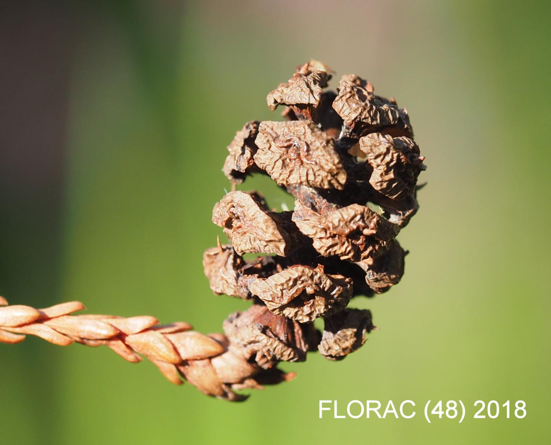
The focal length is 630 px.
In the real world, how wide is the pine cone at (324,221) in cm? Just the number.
1.5
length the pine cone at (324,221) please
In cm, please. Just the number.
2.3
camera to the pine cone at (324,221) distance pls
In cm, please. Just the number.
4.5
